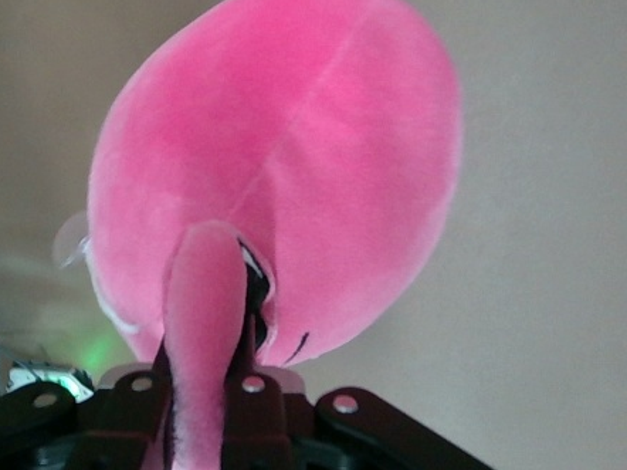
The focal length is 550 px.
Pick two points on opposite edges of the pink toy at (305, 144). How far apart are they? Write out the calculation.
Physical size ≈ 15.3 cm
Edges: (121, 333), (425, 22)
Size in pixels = √((425 − 121)² + (333 − 22)²) = 435 px
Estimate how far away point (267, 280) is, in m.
0.16
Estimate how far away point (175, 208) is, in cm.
16.2
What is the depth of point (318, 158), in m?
0.17
